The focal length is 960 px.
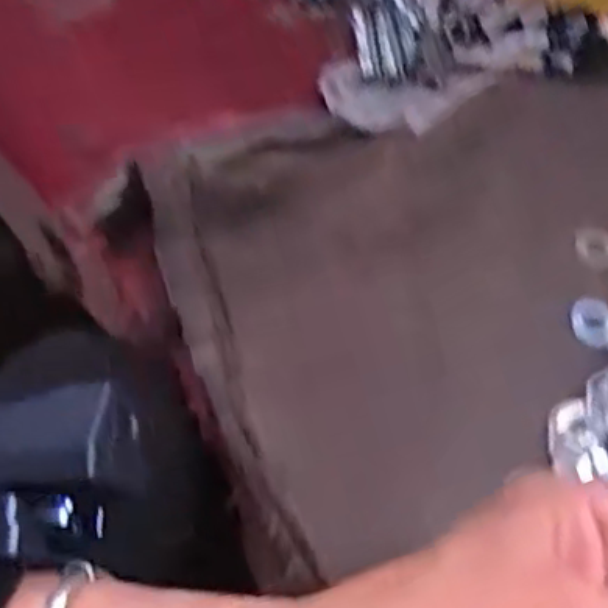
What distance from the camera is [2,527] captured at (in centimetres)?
24.9

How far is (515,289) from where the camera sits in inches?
14.64

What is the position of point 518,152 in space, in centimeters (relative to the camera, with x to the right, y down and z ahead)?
(9.2, -6.6, 41.0)

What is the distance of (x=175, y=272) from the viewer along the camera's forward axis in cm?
36.8

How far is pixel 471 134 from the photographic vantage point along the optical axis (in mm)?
416

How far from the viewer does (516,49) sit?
454 mm

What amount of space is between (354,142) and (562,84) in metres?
0.112

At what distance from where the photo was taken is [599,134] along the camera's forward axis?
0.422 m

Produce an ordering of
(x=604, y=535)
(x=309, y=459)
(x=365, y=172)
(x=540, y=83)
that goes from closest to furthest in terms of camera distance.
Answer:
1. (x=604, y=535)
2. (x=309, y=459)
3. (x=365, y=172)
4. (x=540, y=83)

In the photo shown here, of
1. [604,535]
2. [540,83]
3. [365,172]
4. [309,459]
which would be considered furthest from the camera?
[540,83]

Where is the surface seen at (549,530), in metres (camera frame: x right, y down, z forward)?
(0.057, 0.053, 0.220)

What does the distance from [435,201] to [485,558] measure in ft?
0.671

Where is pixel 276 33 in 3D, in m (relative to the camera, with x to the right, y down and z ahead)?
(-0.015, -0.150, 0.532)

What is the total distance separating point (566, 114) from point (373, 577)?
27.6 centimetres

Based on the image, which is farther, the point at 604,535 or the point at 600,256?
the point at 600,256

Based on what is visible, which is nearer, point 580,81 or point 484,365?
point 484,365

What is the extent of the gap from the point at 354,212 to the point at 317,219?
0.016 m

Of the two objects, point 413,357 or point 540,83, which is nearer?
point 413,357

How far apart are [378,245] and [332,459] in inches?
3.42

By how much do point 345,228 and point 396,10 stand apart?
15.9 cm

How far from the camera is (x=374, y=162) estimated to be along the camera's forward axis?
0.401 metres

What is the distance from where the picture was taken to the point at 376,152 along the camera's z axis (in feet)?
1.333

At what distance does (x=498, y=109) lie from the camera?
0.426m
